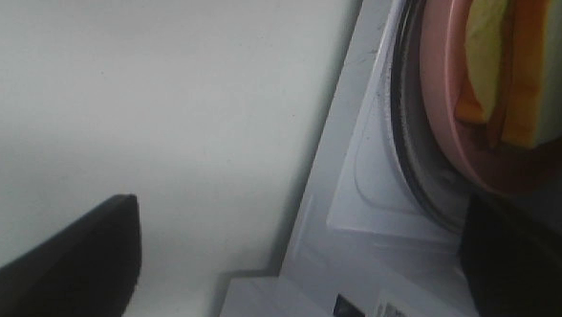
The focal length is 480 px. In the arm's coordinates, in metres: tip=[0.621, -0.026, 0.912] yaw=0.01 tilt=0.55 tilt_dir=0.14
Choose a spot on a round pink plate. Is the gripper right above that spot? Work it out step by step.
Round pink plate: at (504, 170)
Spot straight below the gripper: (134, 84)
Gap right in the image ≈ 0.224 m
Gap up in the image ≈ -0.073 m
Image right, in the arm's axes = (cos(yaw), sin(yaw)) = (cos(0.01), sin(0.01)) = (1.000, 0.010)
Image up, in the arm's axes = (-sin(yaw), cos(yaw)) = (-0.010, 1.000)
Move = gap right × image right + gap up × image up = 0.224 × (1.000, 0.010) + (-0.073) × (-0.010, 1.000) = (0.225, -0.071) m
New position = tip + move = (0.621, -0.026) + (0.225, -0.071) = (0.846, -0.097) m
Length of the move = √(0.225² + (-0.071)²) = 0.236 m
Lined up (within 0.02 m)? 0.236 ≥ 0.02, so no
